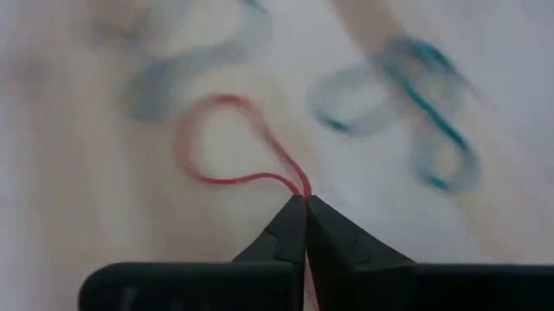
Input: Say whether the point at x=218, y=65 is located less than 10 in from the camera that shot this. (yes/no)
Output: Yes.
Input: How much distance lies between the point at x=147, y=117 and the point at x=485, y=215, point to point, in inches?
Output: ~6.3 in.
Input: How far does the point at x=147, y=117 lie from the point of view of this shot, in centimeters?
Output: ~13.9 cm.
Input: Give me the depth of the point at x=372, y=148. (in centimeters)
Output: ~13.0 cm.
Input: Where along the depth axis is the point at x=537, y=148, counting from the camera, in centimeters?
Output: ~12.8 cm.
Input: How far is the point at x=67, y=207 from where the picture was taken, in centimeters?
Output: ~12.5 cm.
